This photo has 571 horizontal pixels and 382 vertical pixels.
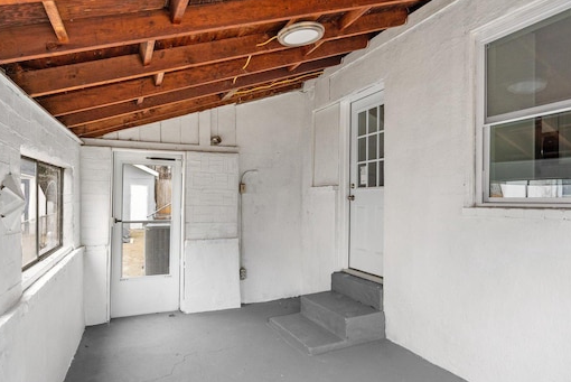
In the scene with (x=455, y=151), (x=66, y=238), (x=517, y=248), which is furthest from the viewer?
(x=66, y=238)

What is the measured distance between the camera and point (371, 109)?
4.22m

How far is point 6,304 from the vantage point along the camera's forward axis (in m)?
1.89

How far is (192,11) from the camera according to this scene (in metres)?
2.09

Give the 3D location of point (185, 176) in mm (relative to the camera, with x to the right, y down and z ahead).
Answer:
(-1232, -176, 4644)

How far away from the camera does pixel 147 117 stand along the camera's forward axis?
420 centimetres

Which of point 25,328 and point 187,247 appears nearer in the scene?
point 25,328

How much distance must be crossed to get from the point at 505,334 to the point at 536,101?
1.55 meters

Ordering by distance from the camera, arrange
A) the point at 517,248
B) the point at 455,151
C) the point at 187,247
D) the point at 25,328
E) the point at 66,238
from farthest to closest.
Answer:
the point at 187,247, the point at 66,238, the point at 455,151, the point at 517,248, the point at 25,328

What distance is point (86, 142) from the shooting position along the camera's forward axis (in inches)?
168

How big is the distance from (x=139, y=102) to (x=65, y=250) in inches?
61.8

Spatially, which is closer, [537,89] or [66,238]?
[537,89]

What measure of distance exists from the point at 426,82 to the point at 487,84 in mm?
516

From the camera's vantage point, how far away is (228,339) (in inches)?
146

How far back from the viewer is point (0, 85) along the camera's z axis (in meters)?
1.92

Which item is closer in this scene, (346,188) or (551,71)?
(551,71)

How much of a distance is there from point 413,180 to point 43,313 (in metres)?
2.95

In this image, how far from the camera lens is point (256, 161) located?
510cm

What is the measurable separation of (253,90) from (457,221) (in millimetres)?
2757

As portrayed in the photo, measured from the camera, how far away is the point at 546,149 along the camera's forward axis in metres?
2.40

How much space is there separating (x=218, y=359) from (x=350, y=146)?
2707mm

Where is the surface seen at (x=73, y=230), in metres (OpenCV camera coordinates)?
(-2.17, 0.40, 3.86)

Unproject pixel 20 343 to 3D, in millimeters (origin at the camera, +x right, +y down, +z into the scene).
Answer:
(-1369, 789, 1936)
